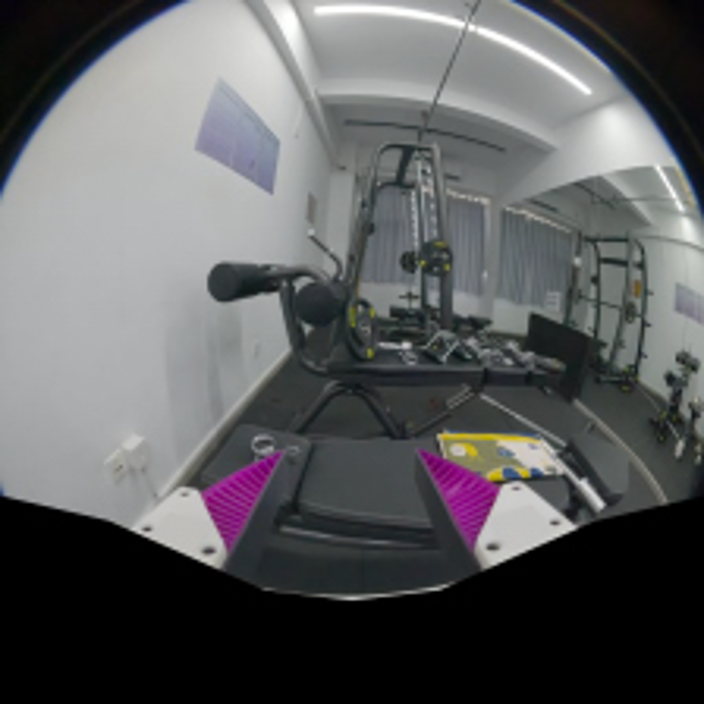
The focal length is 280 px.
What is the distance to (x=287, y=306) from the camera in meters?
1.148

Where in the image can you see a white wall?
(111, 284)

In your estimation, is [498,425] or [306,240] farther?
[306,240]

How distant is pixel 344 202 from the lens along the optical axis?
3850 mm

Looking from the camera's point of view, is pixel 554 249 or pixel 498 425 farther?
pixel 554 249

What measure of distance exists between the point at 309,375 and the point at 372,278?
119.29 inches

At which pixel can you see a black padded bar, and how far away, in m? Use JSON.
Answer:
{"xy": [265, 284], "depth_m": 1.094}

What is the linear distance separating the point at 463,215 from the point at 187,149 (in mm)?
4830

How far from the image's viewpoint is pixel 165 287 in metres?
0.845

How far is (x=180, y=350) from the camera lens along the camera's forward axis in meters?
1.008

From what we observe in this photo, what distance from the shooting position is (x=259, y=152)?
1306 mm

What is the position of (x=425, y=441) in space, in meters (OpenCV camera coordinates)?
(0.202, 0.248, 0.708)

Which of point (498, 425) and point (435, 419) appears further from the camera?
point (498, 425)

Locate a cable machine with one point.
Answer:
(444,259)

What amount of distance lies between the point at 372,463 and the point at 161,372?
85.7 centimetres

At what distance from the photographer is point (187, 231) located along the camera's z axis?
0.901 meters

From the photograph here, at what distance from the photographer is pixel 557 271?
4375 mm

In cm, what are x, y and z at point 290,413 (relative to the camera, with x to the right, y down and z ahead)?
(-40.8, 41.3, 176.5)

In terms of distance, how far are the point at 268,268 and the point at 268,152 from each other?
1053 mm

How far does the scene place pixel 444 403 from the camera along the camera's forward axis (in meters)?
1.289
